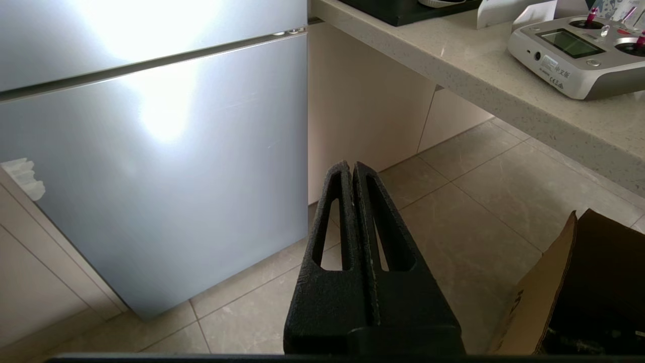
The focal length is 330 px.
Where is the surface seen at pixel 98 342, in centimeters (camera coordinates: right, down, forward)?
(-70.1, 51.1, 102.3)

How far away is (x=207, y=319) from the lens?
107.2 centimetres

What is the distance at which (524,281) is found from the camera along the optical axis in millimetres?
1113

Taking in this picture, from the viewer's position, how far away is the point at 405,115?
52.86 inches

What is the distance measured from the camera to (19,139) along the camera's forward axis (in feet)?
1.826

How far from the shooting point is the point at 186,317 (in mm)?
1076

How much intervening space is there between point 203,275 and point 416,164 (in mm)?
1134

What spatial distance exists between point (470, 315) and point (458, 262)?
212 millimetres

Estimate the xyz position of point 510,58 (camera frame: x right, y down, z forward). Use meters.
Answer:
(0.326, -0.209, 0.552)

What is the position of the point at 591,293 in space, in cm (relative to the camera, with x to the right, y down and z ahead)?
(91.8, 38.3, 108.2)

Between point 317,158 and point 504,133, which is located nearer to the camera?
point 317,158

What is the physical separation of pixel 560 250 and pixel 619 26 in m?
0.671

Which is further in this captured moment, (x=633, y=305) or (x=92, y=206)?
(x=633, y=305)

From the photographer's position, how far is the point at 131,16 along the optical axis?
0.544 metres

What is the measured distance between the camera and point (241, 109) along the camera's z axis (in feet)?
2.536

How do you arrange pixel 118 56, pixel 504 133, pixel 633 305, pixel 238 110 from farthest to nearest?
pixel 504 133 → pixel 633 305 → pixel 238 110 → pixel 118 56

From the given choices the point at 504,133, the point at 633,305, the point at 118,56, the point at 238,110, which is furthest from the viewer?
the point at 504,133

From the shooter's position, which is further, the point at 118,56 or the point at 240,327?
the point at 240,327

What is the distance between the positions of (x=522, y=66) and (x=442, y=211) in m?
0.993

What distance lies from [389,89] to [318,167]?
0.384 metres

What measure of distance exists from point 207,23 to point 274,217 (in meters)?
0.631

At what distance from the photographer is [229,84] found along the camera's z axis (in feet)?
2.359

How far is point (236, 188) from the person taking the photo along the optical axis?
0.912 metres
